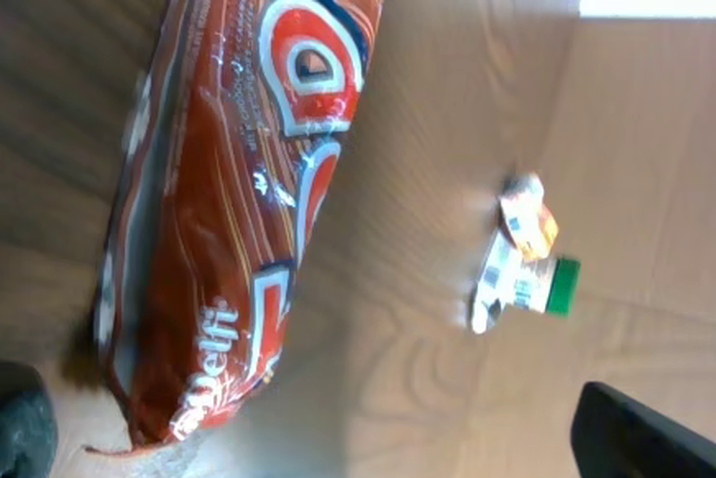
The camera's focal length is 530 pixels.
Input: How deep is the red snack bar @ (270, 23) relative to the fingertips, in the gripper's pointing direction? Reply in plain English.
Output: Along where the gripper points, the separation between its tips and the red snack bar is 1.4 in.
Input: To aim at the red snack bar, where should the TCP go, across and up or down? Reply in plain English.
Output: The alignment correction needed for the red snack bar in the gripper frame is 0.2 in left and 2.6 in up.
